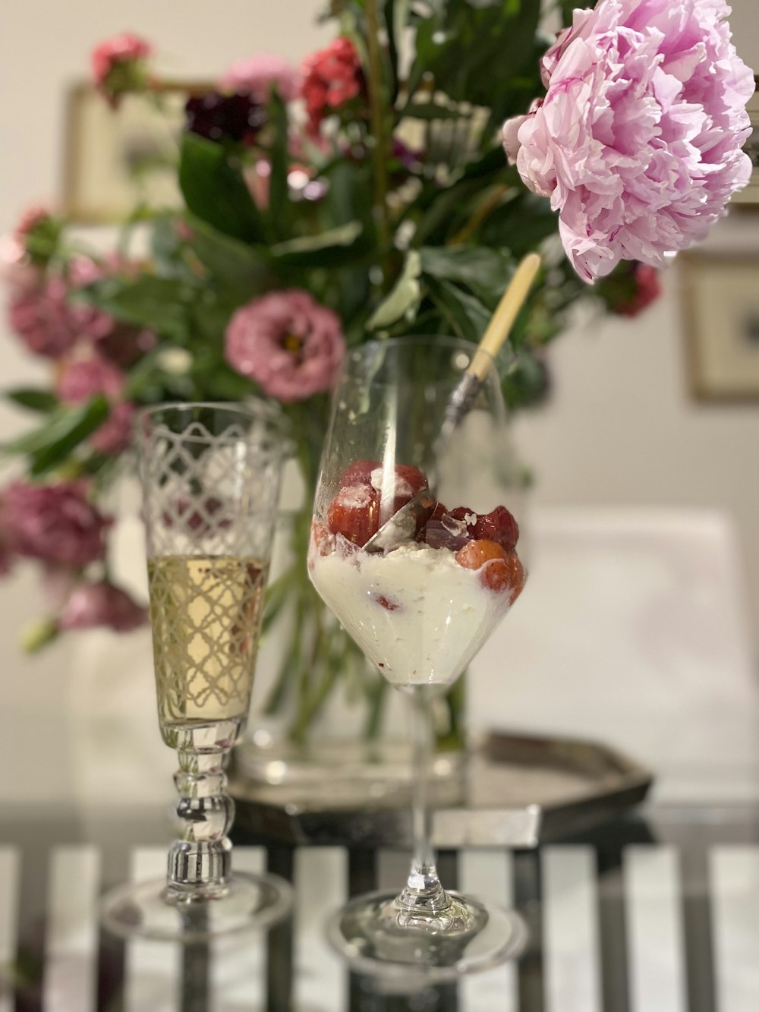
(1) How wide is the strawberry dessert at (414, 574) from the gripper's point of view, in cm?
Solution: Just about 7.8 centimetres.
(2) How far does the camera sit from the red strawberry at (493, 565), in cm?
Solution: Somewhere near 51.0 centimetres.
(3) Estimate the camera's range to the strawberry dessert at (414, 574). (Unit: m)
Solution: About 0.508 metres from the camera.
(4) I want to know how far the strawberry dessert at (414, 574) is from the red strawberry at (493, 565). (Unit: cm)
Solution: Around 3.0 centimetres, point to point.
